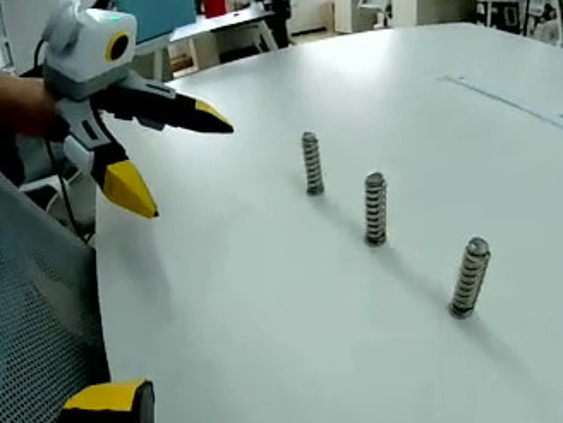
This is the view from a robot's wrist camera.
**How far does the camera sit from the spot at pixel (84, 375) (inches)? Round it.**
9

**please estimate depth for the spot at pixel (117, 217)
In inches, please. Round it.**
15

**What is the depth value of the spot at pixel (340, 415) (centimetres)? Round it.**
17

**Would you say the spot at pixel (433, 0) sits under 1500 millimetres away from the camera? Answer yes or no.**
No

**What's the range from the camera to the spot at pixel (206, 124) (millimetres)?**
359

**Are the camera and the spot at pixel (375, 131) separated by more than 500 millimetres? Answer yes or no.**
No

